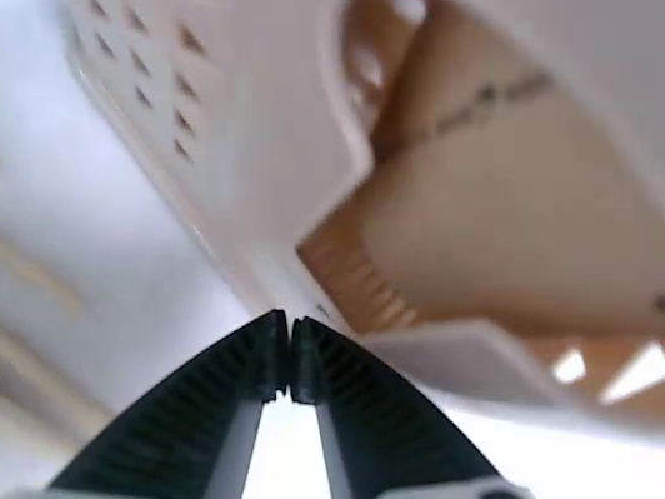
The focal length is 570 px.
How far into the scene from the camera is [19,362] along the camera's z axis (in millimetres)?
144

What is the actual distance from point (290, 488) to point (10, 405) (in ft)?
0.251

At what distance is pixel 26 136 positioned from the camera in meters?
0.156

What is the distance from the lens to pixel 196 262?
16.7cm

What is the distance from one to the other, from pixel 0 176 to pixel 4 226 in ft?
0.046

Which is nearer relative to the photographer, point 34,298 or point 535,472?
point 34,298

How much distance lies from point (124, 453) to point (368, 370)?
0.048 m

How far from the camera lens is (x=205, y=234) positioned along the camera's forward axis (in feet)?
0.543

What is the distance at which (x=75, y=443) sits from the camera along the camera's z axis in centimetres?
14.4

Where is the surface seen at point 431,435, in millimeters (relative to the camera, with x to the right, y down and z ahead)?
(17, 31, 96)

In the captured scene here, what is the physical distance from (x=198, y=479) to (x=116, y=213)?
97 mm

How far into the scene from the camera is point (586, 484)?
185mm

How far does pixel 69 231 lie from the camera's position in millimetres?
153

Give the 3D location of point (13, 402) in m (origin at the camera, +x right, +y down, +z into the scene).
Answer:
(-0.081, 0.039, 0.142)

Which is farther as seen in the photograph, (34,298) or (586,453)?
(586,453)

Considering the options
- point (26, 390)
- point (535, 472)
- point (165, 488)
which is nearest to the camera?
point (165, 488)

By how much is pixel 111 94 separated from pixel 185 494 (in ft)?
0.402

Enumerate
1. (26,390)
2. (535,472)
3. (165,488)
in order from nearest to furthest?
1. (165,488)
2. (26,390)
3. (535,472)

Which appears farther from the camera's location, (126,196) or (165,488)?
(126,196)

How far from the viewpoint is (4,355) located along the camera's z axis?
143 millimetres

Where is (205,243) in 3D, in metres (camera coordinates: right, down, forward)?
(-0.037, -0.002, 0.167)

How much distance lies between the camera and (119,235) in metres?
0.159

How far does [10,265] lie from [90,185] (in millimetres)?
30
